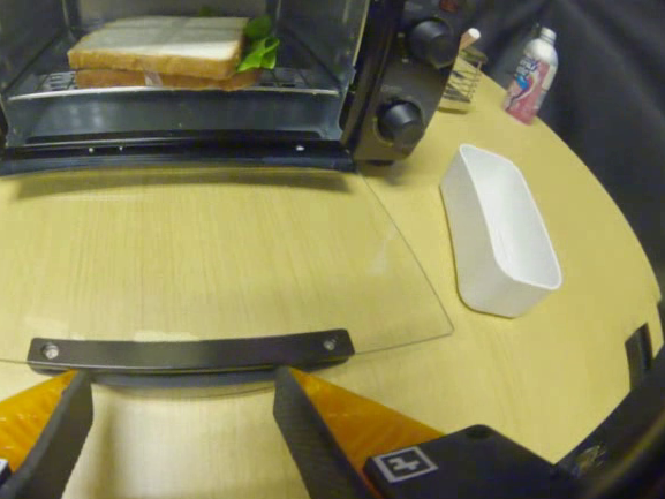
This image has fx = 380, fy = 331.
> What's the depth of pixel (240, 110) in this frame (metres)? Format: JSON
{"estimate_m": 0.268}
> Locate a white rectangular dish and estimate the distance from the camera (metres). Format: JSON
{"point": [498, 229], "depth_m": 0.309}
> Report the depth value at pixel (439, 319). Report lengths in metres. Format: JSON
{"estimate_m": 0.239}
